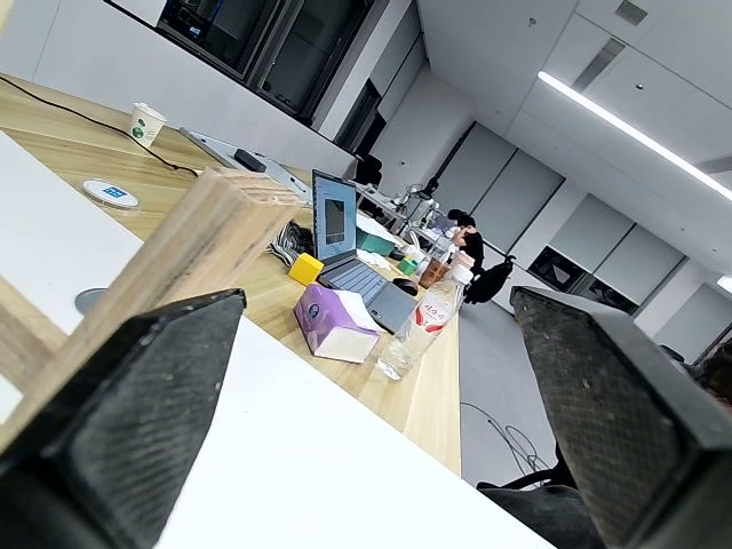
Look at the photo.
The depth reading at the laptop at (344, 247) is 105.2 centimeters.
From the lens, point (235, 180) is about 10.8 centimeters away.
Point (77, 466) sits 4.5 centimeters from the camera.
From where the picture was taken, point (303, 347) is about 53.9 centimeters away.
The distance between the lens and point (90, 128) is 79.3 centimeters.
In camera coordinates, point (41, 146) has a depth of 60.5 centimeters.
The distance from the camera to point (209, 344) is 7.9 centimeters.
